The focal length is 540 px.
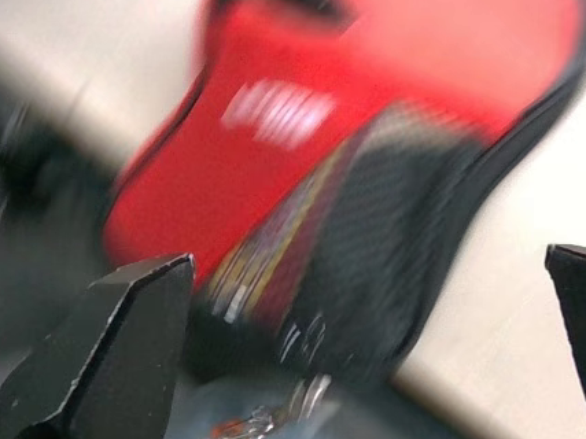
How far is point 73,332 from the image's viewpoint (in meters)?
0.070

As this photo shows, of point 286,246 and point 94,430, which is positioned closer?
point 94,430

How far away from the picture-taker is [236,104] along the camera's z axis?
0.722 ft

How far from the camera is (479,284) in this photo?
19.5 cm

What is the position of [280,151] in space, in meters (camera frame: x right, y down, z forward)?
(-0.005, -0.026, 0.210)

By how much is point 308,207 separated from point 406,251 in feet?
0.129

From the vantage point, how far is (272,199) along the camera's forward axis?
0.664 ft

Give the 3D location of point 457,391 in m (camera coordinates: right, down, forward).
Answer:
(0.058, 0.060, 0.189)

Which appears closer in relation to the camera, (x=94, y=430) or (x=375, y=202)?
(x=94, y=430)

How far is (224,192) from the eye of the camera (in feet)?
0.672

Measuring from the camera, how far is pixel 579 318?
0.093 meters

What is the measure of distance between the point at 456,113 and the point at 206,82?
10.4 cm

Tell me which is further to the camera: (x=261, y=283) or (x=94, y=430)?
(x=261, y=283)

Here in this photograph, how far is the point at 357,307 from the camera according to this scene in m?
0.192

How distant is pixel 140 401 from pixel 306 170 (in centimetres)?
13.9

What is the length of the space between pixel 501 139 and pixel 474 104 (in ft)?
0.060

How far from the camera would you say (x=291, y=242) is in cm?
19.7

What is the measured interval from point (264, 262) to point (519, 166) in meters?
0.109

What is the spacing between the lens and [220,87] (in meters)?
0.223

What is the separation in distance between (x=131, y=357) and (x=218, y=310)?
119 mm

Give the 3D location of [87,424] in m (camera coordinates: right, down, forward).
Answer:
(-0.023, 0.023, 0.063)
